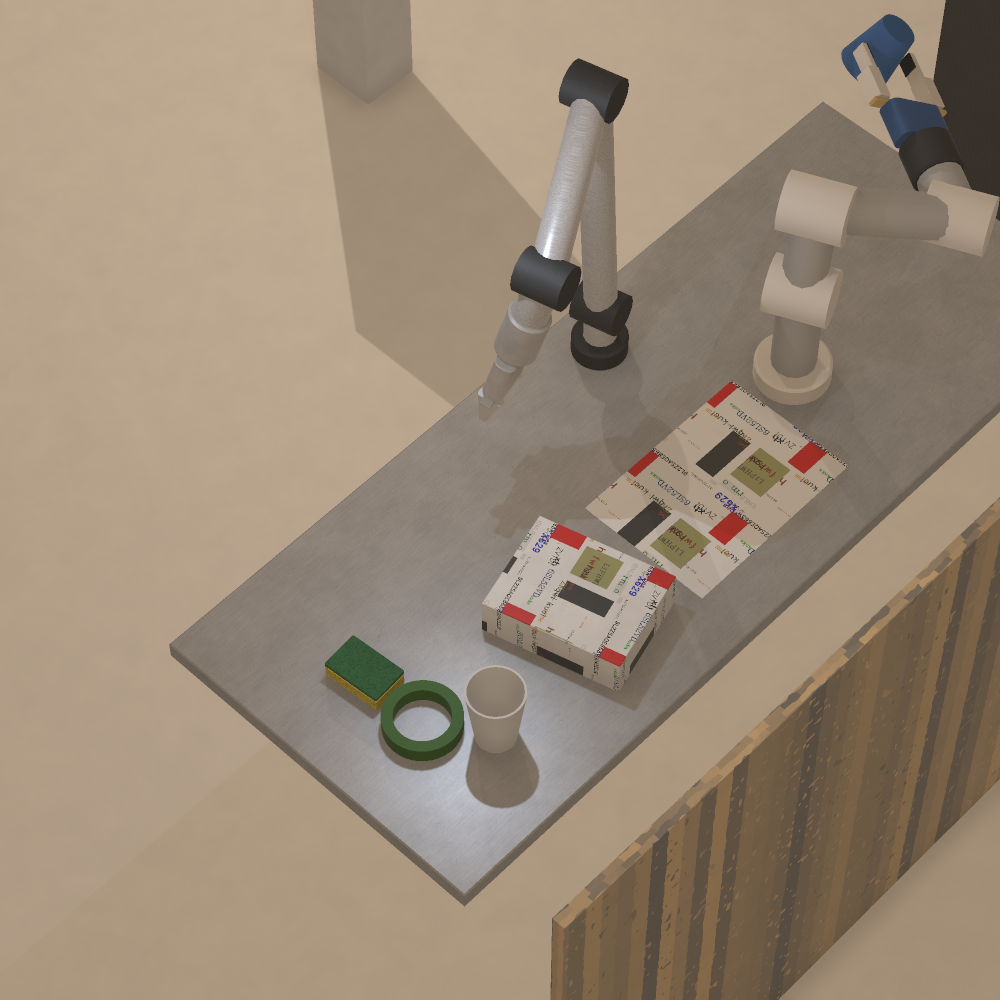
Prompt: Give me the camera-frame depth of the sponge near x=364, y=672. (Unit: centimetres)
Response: 417

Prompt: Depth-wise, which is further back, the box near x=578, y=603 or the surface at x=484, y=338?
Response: surface at x=484, y=338

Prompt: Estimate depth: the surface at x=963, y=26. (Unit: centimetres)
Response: 505

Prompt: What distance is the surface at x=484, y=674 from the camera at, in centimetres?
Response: 409

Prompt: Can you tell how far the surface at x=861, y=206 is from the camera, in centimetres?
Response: 423

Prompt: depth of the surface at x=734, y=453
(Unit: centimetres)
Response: 440

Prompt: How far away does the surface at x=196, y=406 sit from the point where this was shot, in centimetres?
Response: 534

